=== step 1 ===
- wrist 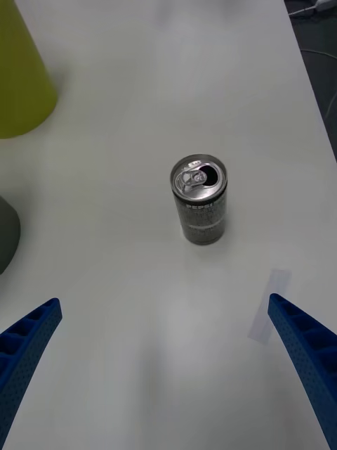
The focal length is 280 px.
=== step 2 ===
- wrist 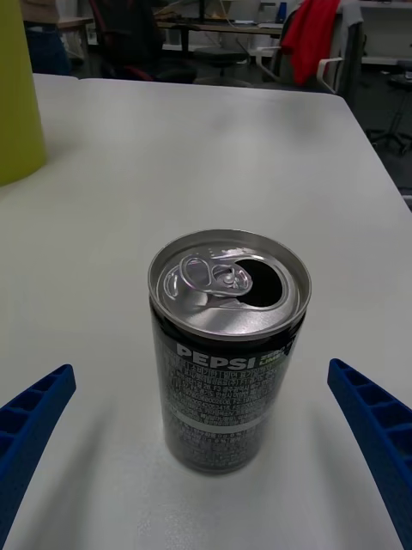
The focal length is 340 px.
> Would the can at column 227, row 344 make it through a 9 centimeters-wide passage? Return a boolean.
true
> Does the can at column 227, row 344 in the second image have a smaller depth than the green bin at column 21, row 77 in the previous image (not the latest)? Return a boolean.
true
